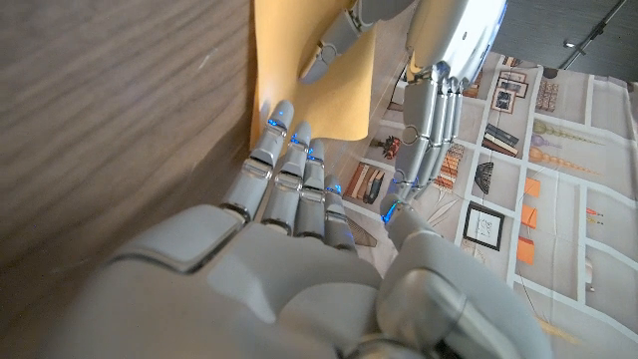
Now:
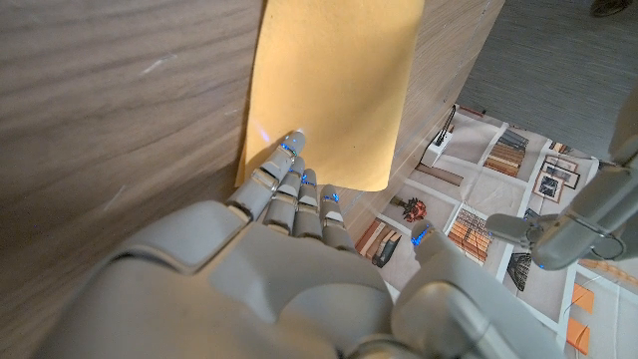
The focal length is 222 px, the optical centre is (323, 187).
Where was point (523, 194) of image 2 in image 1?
[483, 112]
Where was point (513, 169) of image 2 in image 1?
[474, 90]
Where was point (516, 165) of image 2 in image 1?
[476, 85]
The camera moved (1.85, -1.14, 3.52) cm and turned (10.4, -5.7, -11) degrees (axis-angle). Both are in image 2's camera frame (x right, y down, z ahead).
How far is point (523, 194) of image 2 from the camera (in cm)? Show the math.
Match in image 1: (483, 112)
Lens distortion: small
Without the rotation = (483, 112) rotated by (-10.4, 5.7, 11) degrees = (521, 185)
Disparity in y = 185 − 194 = -9 px, too small to triangulate
Depth by eye ≈ 114.5 cm
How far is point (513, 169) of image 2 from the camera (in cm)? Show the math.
Match in image 1: (474, 90)
Lens distortion: small, but non-square pixels can throw off triangulation
Depth by eye ≈ 121.8 cm
